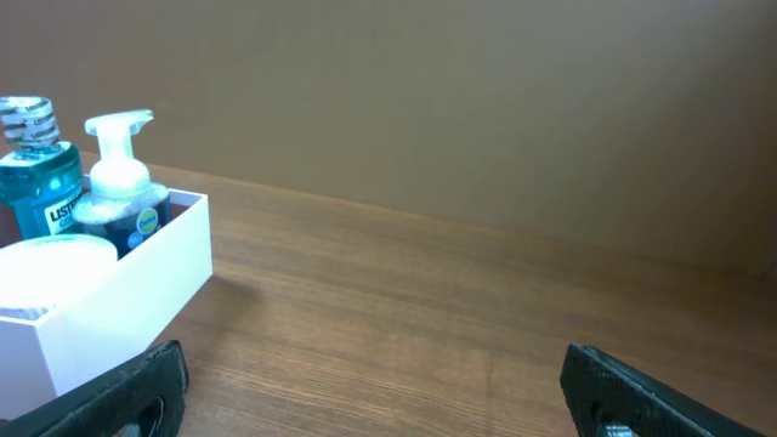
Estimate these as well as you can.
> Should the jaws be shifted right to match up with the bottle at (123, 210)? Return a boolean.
False
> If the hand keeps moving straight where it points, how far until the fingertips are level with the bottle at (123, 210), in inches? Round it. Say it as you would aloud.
Eight inches
